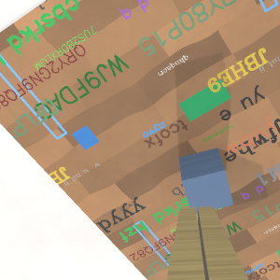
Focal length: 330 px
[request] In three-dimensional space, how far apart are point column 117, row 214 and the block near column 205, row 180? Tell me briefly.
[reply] roughly 4.1 inches
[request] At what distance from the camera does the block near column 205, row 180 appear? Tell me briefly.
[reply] 10.2 inches, roughly.
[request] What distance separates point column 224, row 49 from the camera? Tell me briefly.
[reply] Estimated at 9.7 inches.
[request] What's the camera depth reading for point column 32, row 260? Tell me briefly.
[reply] 14.0 inches, roughly.
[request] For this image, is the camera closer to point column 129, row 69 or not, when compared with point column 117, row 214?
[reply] yep
